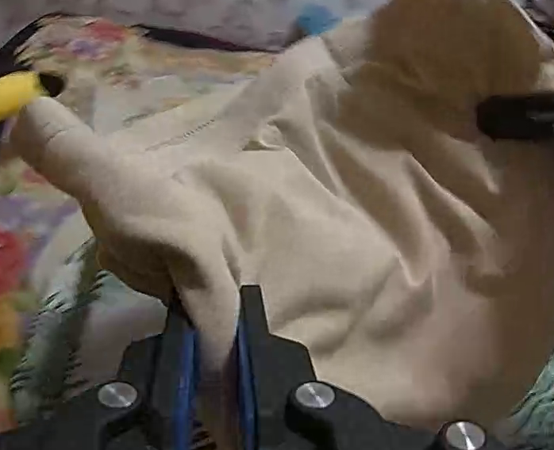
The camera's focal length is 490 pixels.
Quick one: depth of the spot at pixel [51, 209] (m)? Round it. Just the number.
0.60

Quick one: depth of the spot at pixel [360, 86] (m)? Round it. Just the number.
0.21

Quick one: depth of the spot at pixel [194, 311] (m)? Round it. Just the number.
0.10

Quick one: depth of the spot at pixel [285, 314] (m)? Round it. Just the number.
0.14

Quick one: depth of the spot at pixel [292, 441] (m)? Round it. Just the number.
0.08

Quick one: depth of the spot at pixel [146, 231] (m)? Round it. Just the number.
0.10

